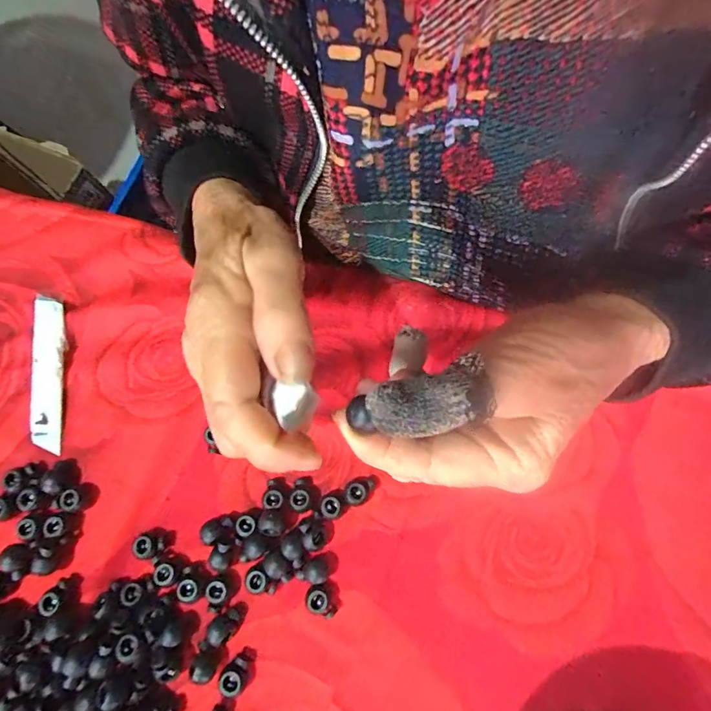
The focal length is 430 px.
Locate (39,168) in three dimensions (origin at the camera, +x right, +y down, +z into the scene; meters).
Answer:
(-0.586, -0.347, 0.790)

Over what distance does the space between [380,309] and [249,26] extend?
16.7 centimetres

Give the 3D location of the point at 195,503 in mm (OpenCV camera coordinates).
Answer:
(-100, 93, 268)

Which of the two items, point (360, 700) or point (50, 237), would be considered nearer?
point (360, 700)

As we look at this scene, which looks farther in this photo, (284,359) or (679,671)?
(679,671)

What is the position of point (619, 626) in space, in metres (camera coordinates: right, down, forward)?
(0.150, 0.153, 0.242)

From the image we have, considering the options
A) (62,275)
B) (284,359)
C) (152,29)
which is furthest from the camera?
(62,275)

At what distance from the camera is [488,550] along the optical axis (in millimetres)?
254

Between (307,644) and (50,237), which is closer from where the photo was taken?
(307,644)

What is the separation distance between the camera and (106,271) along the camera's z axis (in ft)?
0.987

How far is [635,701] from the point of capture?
22.9cm

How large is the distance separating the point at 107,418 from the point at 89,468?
3.2cm

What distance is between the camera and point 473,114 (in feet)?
0.577

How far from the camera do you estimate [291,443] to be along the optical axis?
0.160m

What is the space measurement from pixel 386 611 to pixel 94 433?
211 mm

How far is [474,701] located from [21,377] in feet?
1.111

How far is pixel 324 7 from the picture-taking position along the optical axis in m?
0.157

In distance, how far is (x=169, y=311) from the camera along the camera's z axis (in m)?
0.291

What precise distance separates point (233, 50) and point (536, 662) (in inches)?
13.68

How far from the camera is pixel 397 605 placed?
246mm

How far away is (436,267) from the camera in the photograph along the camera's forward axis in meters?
0.267

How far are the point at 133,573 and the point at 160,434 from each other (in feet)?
0.272

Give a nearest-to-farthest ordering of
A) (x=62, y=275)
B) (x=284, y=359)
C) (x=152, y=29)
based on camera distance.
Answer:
(x=284, y=359) < (x=152, y=29) < (x=62, y=275)
